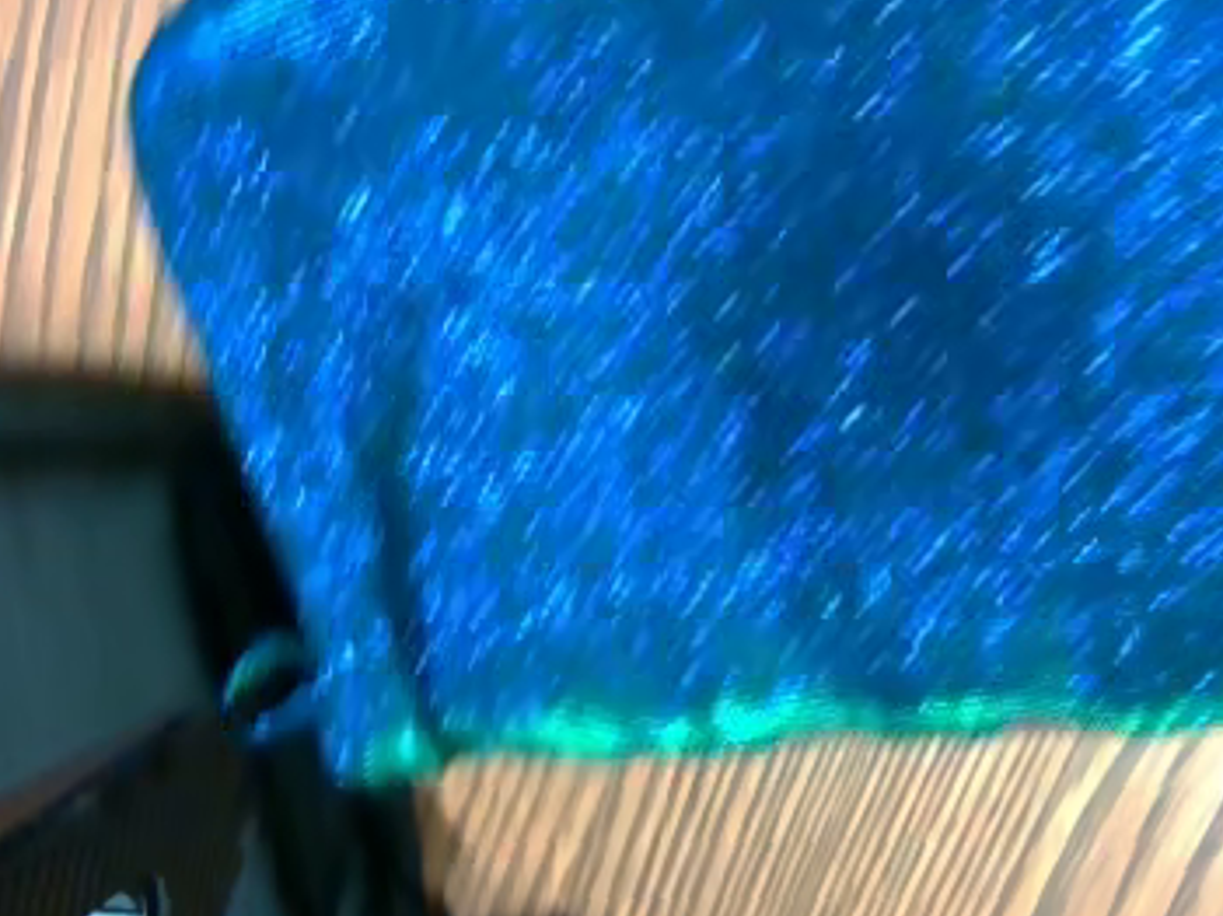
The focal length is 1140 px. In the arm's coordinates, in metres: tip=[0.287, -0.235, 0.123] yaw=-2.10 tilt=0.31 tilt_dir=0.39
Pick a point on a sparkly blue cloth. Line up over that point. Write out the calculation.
Sparkly blue cloth: pixel (955, 281)
Where the gripper would land: (929, 395)
Offset right in the picture ≈ 0.004 m
Offset up in the picture ≈ 0.021 m
Picture right, in the arm's axes = (cos(yaw), sin(yaw)) = (cos(-2.10), sin(-2.10)) = (-0.505, -0.863)
Picture up, in the arm's axes = (-sin(yaw), cos(yaw)) = (0.863, -0.505)
Move = offset right * picture right + offset up * picture up = 0.004 * (-0.505, -0.863) + 0.021 * (0.863, -0.505) = (0.016, -0.014) m
Goal = tip + move = (0.287, -0.235) + (0.016, -0.014) = (0.303, -0.249) m
Length of the move = sqrt(0.016^2 + (-0.014)^2) = 0.021 m
Lined up before moving (within 0.02 m)? 0.021 >= 0.02, so no
